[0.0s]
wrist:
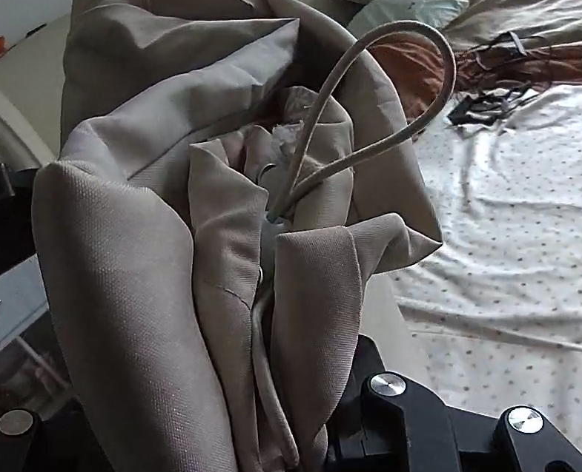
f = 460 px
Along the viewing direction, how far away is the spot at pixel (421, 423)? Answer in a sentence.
The spot at pixel (421, 423) has a depth from the camera of 7.6 cm.
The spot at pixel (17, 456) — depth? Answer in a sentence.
The spot at pixel (17, 456) is at a depth of 6.1 cm.
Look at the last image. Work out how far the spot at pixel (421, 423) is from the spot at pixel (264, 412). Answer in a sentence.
The distance of the spot at pixel (421, 423) from the spot at pixel (264, 412) is about 2.9 cm.
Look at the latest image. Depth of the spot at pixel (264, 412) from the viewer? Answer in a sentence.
Looking through the camera, the spot at pixel (264, 412) is about 8.3 cm away.
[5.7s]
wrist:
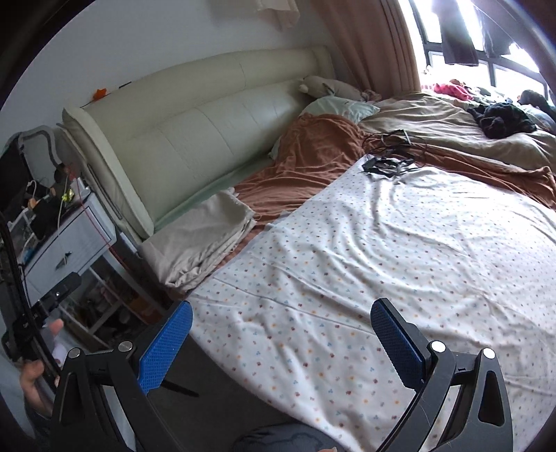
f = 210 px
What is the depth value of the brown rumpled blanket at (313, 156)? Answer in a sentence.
From the viewpoint of this photo, the brown rumpled blanket at (313, 156) is 85.7 cm away.
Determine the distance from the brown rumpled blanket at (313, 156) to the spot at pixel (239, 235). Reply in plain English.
Straight-line distance, the brown rumpled blanket at (313, 156) to the spot at pixel (239, 235): 52.2 cm.
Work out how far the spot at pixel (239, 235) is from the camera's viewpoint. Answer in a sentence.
Measured from the camera, the spot at pixel (239, 235) is 54.5 cm away.
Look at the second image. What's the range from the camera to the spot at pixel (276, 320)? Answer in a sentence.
The camera sees the spot at pixel (276, 320) at a depth of 34.3 cm.
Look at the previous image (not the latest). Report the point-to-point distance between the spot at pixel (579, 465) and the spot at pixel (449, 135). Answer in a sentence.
The direct distance between the spot at pixel (579, 465) and the spot at pixel (449, 135) works out to 93.2 cm.
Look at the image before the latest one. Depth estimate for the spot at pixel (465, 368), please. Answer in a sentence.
The picture puts the spot at pixel (465, 368) at a depth of 46.5 cm.
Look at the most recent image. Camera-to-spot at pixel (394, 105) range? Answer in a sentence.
From the lens, the spot at pixel (394, 105) is about 94.2 cm away.
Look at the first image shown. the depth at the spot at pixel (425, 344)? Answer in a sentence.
The spot at pixel (425, 344) is at a depth of 52.3 cm.
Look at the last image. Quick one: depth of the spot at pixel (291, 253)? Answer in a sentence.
The camera sees the spot at pixel (291, 253) at a depth of 45.6 cm.
